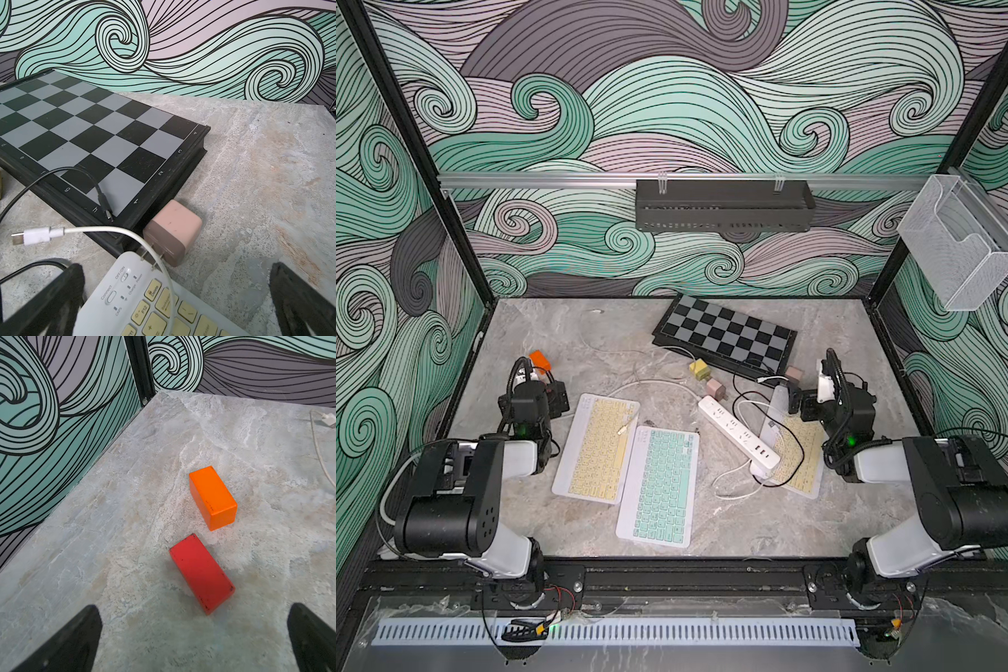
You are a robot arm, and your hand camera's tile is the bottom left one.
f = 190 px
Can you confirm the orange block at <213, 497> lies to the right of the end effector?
Yep.

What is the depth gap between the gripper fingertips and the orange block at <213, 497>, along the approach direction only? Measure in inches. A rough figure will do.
4in from the fingertips.

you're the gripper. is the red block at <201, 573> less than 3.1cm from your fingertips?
Nope.

